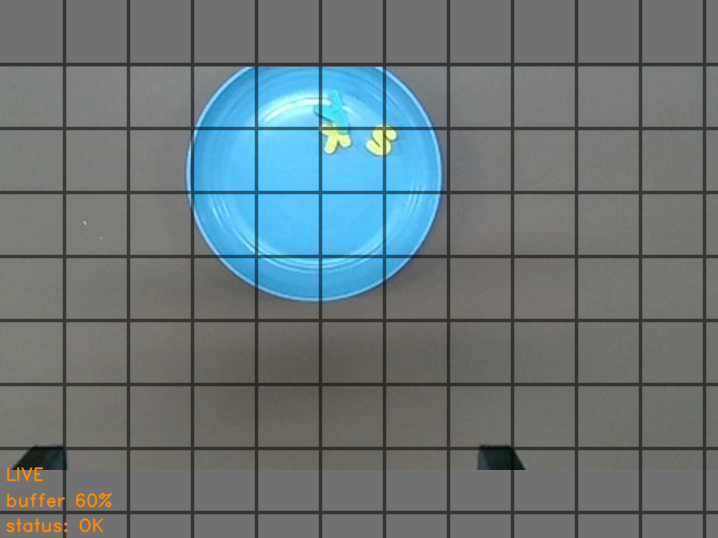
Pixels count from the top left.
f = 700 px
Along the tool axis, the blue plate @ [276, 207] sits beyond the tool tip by 39.7cm.
